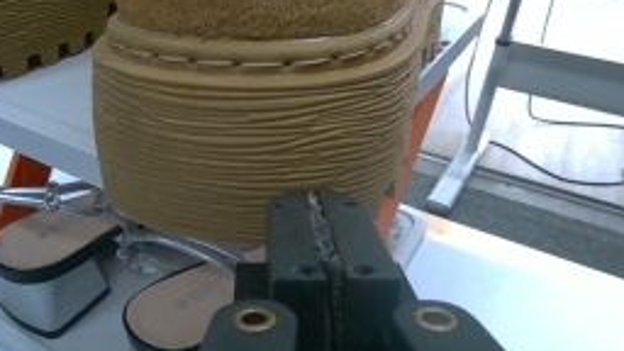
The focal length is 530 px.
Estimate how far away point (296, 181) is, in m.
0.124
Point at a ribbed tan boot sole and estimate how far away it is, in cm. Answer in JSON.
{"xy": [235, 123], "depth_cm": 12.2}
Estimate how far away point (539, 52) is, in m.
1.494
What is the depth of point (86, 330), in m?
0.318
